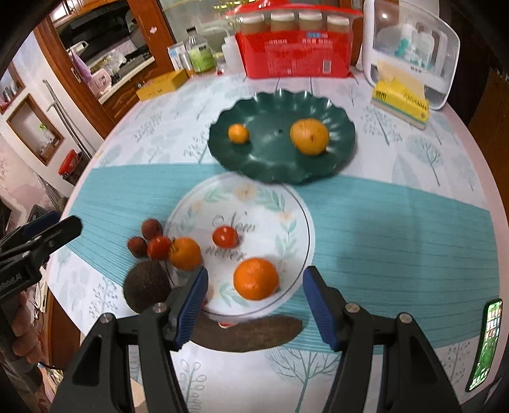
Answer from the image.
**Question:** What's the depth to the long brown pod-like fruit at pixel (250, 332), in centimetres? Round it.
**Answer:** approximately 16 centimetres

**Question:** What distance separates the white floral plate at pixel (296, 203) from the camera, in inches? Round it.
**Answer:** approximately 10 inches

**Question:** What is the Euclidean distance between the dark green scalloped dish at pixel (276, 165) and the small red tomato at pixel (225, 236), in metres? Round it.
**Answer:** approximately 0.13 metres

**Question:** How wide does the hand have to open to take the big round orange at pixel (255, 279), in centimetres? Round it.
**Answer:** approximately 5 centimetres

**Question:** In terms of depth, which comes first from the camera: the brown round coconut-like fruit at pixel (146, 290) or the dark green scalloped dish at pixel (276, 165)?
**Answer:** the brown round coconut-like fruit

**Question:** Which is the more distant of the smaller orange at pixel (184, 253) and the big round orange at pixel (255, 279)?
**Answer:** the smaller orange

